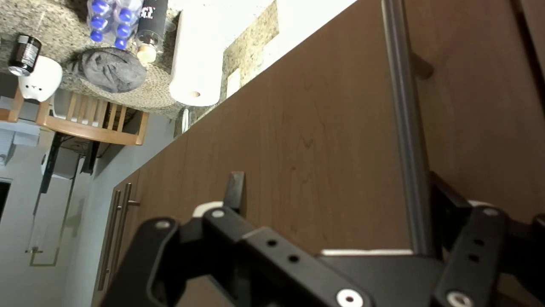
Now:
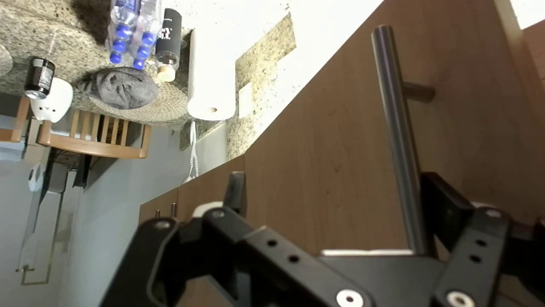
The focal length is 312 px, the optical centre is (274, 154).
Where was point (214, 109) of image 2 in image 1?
[198, 93]
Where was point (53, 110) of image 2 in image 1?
[40, 89]
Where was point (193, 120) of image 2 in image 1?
[186, 108]
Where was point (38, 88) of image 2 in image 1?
[21, 64]
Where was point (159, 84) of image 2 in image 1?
[147, 67]
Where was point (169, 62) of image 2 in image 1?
[150, 42]
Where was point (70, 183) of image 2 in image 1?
[79, 169]
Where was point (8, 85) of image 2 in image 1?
[0, 63]
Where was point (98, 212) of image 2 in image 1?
[103, 199]
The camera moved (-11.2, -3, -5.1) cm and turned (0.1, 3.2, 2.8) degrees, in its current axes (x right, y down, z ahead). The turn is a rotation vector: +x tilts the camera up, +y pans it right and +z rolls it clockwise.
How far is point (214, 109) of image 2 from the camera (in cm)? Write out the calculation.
Same point in image 1: (198, 93)
Lens distortion: small
Without the rotation = (198, 93) rotated by (-0.1, -3.2, -2.8) degrees = (176, 97)
Disparity in x = 176 - 214 = -38 px
Pixels from centre = 176 - 274 = -98 px
Depth = (focal length * move right - pixels from centre * move ahead) / disparity = (312 * (-11.2) - (-98) * (-5.1)) / (-38) = (-3494.4 - 499.8) / (-38) = -3994.2 / (-38) = 105.1 cm
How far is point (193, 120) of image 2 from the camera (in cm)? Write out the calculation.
Same point in image 1: (186, 108)
Lens distortion: small
Without the rotation = (186, 108) rotated by (-0.1, -3.2, -2.8) degrees = (165, 113)
Disparity in x = 165 - 193 = -28 px
Pixels from centre = 165 - 274 = -109 px
Depth = (focal length * move right - pixels from centre * move ahead) / disparity = (312 * (-11.2) - (-109) * (-5.1)) / (-28) = (-3494.4 - 555.9) / (-28) = -4050.3 / (-28) = 144.7 cm
